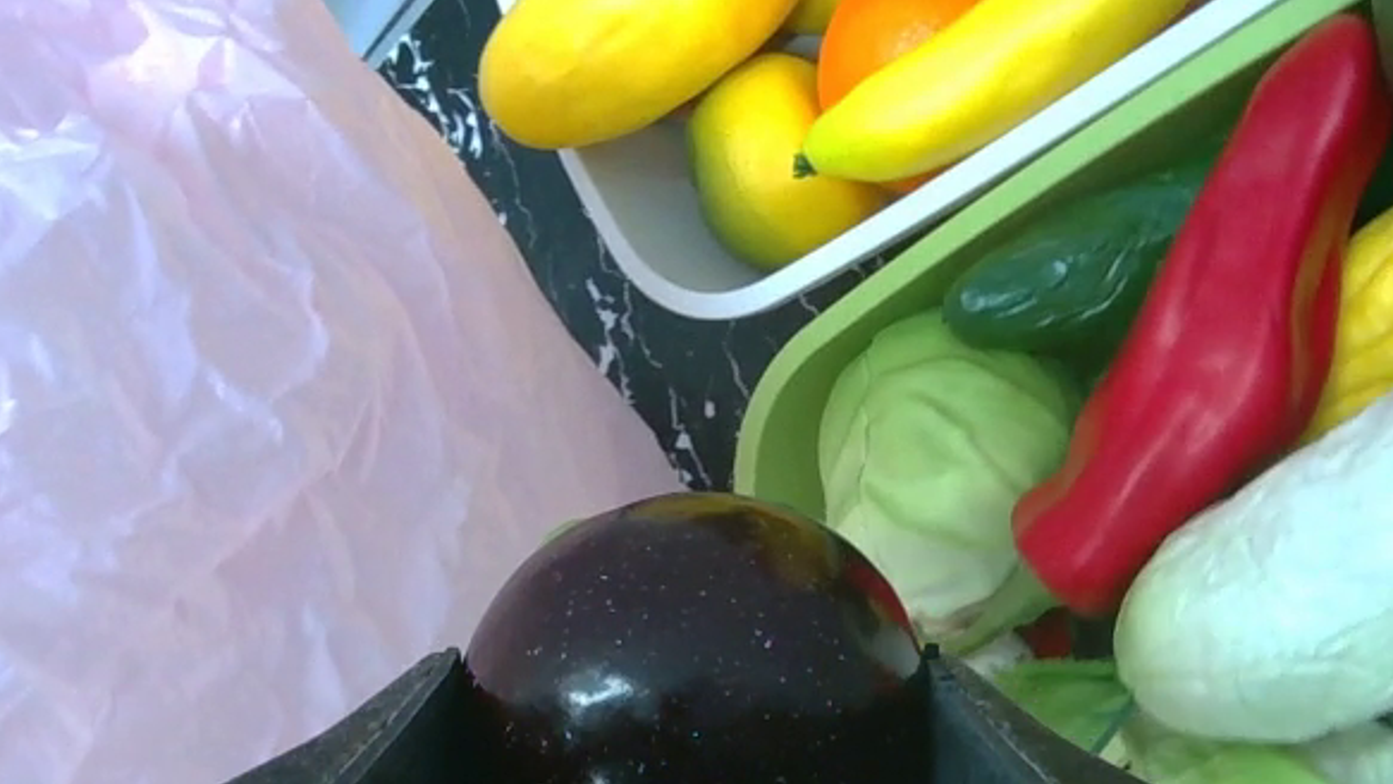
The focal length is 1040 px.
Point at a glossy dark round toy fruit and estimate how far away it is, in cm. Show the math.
Pixel: (696, 727)
Edges: (464, 736), (928, 736)
Span in pixels = 928 - 464 = 464 px
True span ~ 5.9 cm
Depth = focal length * true span / span in pixels = 1040 * 5.9 / 464 = 13.2 cm
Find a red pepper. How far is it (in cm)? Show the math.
Pixel: (1195, 412)
Edges: (1157, 280), (1325, 376)
Span in pixels = sqrt((1325 - 1157)**2 + (376 - 280)**2) = 193 px
True span ~ 4.2 cm
Depth = focal length * true span / span in pixels = 1040 * 4.2 / 193 = 22.6 cm
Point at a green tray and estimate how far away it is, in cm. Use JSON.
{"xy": [1188, 101], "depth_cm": 24.7}
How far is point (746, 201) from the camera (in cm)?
34.1
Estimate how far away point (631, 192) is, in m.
0.37
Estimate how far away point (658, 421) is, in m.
0.47
